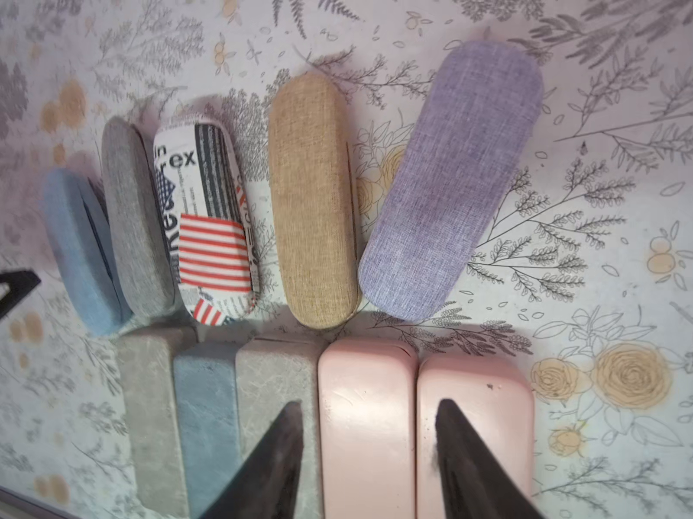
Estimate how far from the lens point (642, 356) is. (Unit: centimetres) Approx. 16.7 cm.
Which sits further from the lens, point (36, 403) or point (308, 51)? Point (36, 403).
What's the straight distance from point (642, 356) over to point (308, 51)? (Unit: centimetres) Approx. 30.4 cm.
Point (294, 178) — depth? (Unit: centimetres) Approx. 20.3 cm.
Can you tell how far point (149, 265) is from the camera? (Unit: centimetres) Approx. 25.9 cm.
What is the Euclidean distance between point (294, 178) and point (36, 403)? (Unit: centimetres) Approx. 45.7 cm.
